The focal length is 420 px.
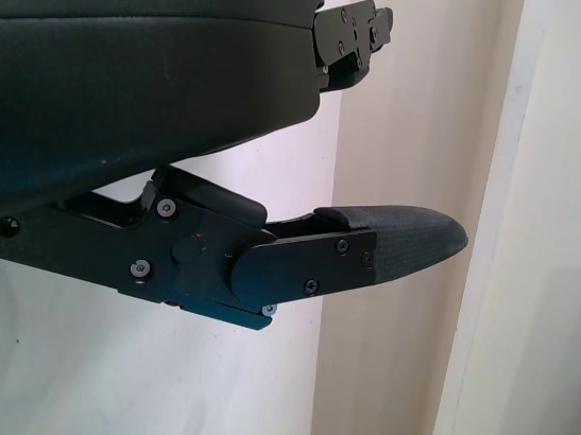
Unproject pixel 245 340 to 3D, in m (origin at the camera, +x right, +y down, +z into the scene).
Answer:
(-0.037, 0.101, 0.346)

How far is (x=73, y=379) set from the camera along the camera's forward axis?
0.168 meters

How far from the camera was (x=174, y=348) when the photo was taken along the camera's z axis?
9.47 inches

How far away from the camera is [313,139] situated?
473mm

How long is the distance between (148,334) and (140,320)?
0.011 metres

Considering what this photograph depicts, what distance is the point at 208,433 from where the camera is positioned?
11.74 inches

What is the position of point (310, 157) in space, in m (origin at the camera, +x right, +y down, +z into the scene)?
(0.023, -0.068, 0.473)

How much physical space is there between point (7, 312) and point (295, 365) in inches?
17.03

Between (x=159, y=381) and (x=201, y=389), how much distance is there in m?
0.055

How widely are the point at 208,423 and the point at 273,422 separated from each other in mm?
197

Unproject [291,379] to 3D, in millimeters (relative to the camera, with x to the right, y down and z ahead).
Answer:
(1, 197, 513)

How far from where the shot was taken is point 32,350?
0.148 m

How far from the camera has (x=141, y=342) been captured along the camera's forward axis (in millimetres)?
210

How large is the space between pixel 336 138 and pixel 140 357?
42.4 cm

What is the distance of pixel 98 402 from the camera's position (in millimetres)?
183

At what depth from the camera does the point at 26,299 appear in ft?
0.466

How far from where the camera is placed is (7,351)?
13.8 centimetres
